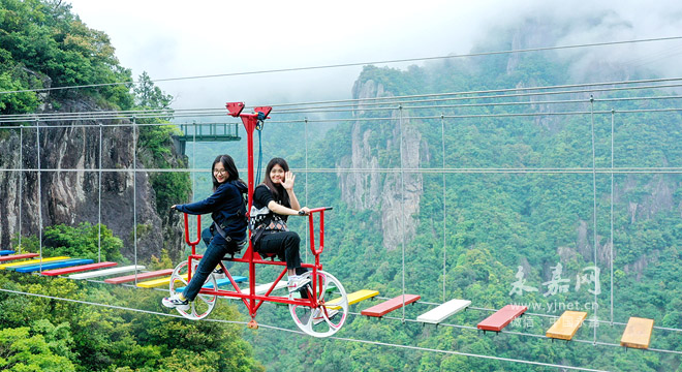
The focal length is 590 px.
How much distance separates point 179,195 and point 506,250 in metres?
16.7

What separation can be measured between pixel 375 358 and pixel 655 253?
43.3ft

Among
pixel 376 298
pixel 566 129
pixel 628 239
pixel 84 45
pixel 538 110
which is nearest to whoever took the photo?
pixel 376 298

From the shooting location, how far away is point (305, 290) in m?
3.84

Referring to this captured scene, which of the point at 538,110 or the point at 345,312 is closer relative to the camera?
the point at 345,312

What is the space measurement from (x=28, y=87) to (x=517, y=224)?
72.4ft

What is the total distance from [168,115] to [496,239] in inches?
931

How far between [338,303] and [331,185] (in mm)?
37671

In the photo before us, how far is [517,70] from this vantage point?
1828 inches

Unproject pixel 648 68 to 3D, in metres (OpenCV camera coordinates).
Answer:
(17.23, -6.57, 32.88)

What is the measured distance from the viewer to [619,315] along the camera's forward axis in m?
18.6

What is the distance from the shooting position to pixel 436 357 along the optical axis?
62.2ft

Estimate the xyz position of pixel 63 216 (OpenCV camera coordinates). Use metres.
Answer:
(-6.11, 0.67, 12.92)

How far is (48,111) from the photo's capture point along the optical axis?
12734 millimetres

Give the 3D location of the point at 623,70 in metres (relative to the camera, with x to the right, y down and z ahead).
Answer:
(17.30, -7.05, 35.91)

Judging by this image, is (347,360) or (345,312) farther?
(347,360)

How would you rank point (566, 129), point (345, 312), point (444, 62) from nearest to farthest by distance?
point (345, 312) < point (566, 129) < point (444, 62)

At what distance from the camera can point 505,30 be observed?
5641cm

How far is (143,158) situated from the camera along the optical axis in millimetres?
15336

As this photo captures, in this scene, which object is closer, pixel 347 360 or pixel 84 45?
pixel 84 45

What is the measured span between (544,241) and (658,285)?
7383mm

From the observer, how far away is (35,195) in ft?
39.5

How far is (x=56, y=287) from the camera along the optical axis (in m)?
10.2
